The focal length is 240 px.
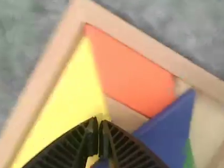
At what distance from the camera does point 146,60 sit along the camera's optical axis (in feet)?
0.42

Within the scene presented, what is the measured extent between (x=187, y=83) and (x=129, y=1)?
0.06 metres

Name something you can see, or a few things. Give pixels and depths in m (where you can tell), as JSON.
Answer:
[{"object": "yellow triangle", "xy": [69, 103], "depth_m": 0.132}, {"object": "blue triangle", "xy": [169, 130]}, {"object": "tray", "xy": [169, 63], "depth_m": 0.130}]

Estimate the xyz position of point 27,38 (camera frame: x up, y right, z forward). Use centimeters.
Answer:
(2.5, -4.6, 13.2)

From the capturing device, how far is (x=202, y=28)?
13.7 cm

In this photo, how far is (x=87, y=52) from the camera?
0.13 meters

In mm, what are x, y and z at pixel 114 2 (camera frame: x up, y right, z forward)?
(44, 1, 131)

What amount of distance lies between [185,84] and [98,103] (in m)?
0.05

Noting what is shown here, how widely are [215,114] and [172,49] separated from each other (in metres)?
0.05

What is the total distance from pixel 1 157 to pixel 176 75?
0.353ft

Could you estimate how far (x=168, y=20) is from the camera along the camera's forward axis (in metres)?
0.14

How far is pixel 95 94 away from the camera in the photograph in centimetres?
13.2

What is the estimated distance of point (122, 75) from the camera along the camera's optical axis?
130mm

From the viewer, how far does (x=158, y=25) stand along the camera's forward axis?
0.14m

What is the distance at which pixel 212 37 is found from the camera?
0.14 metres
